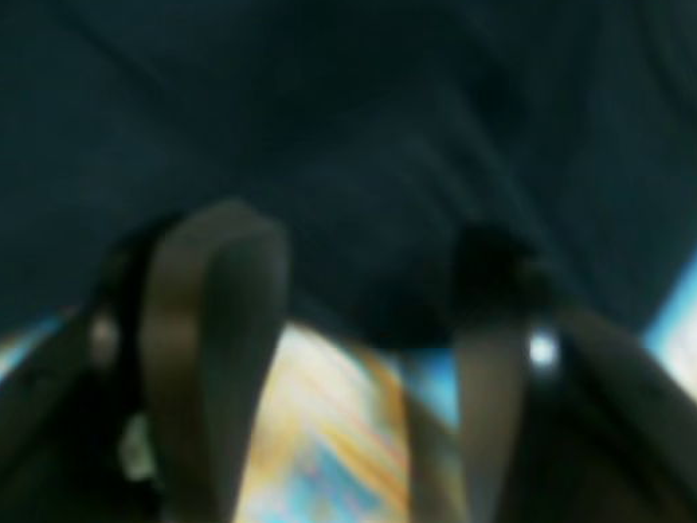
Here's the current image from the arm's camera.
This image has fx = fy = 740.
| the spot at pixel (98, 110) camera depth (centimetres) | 22.5 |
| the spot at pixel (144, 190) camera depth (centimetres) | 21.9 |
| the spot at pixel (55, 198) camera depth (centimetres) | 22.3 |
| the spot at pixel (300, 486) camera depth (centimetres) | 19.6 |
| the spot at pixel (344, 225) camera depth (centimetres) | 20.5 |
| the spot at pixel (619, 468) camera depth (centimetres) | 7.4 |
